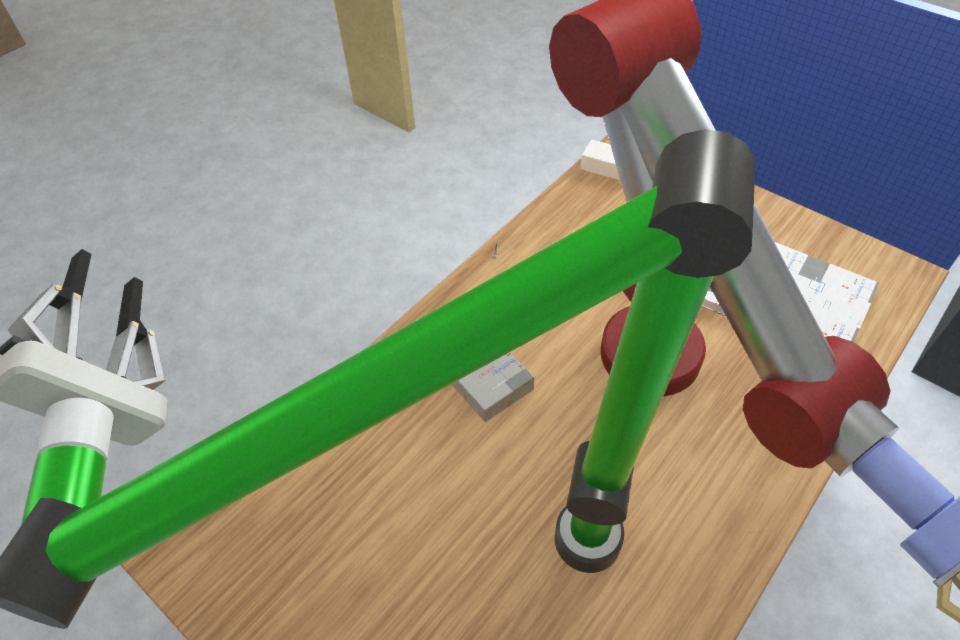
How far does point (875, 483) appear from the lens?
68.8cm

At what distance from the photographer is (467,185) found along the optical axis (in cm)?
237.6

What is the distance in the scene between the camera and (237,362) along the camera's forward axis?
76.90 inches

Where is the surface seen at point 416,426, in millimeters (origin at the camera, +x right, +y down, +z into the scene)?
(-77, 129, 869)

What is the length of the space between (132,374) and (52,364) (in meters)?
1.597

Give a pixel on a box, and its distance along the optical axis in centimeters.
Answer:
(495, 386), 86.8 centimeters

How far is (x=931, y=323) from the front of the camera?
6.466 ft

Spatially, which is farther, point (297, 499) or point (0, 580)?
point (297, 499)

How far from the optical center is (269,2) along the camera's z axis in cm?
316.4

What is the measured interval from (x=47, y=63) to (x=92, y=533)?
3.145 m

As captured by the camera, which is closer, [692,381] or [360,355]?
[360,355]

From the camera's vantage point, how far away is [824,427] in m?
0.686

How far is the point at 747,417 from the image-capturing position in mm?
767

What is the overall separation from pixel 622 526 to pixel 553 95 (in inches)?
86.48

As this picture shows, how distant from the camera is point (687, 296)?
41.9 cm

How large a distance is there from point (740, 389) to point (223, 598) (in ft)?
2.096

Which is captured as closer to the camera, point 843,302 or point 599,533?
point 599,533

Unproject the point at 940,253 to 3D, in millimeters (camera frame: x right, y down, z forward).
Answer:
(786, -114, 1228)
